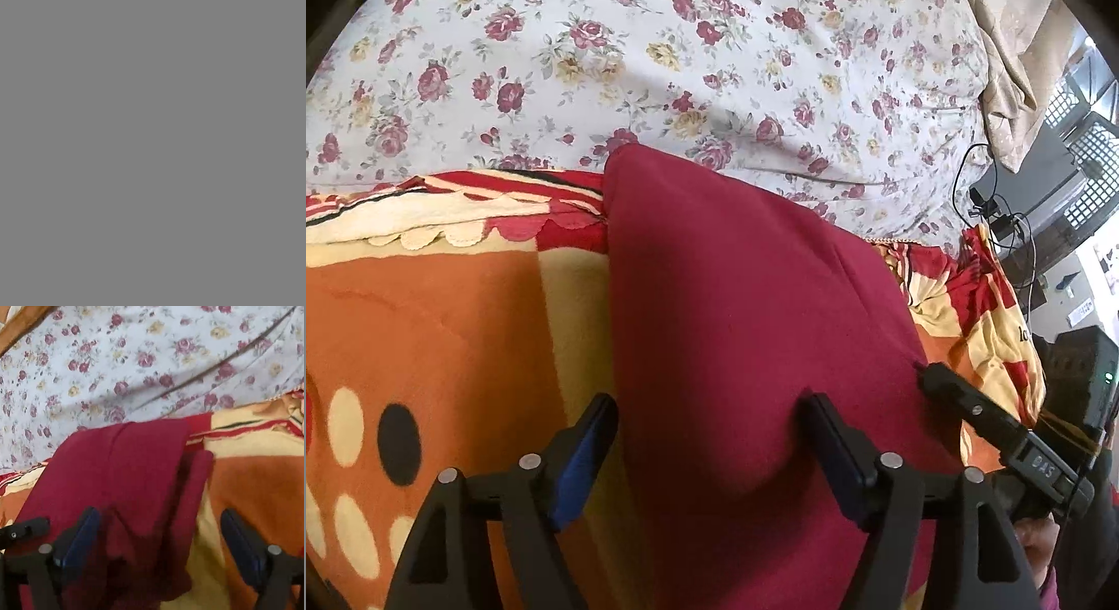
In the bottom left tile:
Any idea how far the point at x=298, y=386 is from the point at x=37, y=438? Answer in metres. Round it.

0.51 m

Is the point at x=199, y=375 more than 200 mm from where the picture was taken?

Yes

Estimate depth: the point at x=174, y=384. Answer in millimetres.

259 mm

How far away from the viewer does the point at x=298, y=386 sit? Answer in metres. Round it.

0.22 m

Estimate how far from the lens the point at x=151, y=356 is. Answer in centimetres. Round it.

26 cm

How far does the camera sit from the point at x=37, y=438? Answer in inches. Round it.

15 in

